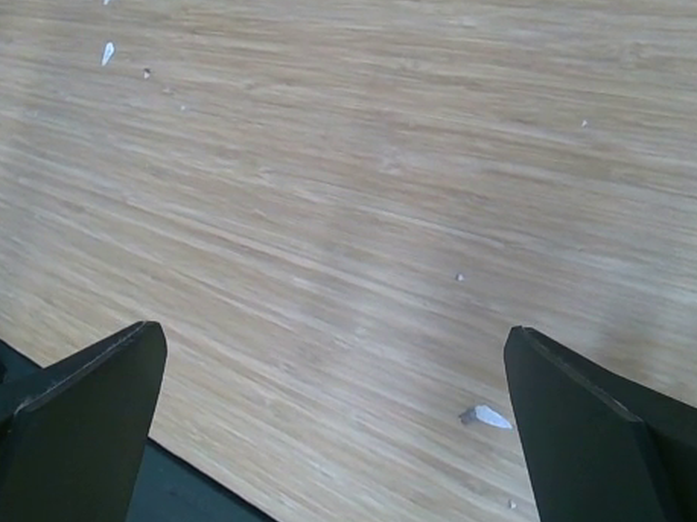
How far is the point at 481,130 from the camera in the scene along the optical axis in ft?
0.879

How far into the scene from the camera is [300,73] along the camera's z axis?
12.67 inches

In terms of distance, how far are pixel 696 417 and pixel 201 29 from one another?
13.78 inches

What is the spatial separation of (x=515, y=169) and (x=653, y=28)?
0.075 meters

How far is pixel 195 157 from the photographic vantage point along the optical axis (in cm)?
35.5

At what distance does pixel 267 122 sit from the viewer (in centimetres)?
33.1

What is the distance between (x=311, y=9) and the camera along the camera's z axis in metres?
0.322

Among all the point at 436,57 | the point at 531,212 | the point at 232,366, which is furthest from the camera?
the point at 232,366

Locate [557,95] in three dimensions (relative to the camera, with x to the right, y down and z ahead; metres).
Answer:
(0.088, -0.070, 0.252)

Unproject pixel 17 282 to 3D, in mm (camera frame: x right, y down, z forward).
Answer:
(-246, 16, 437)

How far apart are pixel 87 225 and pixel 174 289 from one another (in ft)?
0.315

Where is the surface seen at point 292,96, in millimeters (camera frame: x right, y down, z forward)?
(-30, -89, 323)

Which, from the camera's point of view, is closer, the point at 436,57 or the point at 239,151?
the point at 436,57

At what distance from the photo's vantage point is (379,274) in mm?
287

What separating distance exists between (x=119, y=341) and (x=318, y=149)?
204mm

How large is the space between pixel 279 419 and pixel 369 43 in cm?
19.8

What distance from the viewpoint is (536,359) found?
12.7cm

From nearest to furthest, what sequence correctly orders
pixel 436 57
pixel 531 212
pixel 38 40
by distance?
pixel 531 212, pixel 436 57, pixel 38 40

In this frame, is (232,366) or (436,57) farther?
(232,366)

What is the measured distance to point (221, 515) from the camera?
12.50 inches

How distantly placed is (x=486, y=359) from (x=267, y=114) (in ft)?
0.584

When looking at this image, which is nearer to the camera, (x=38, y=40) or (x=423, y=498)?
(x=423, y=498)

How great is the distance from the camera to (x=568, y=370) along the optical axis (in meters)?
0.110
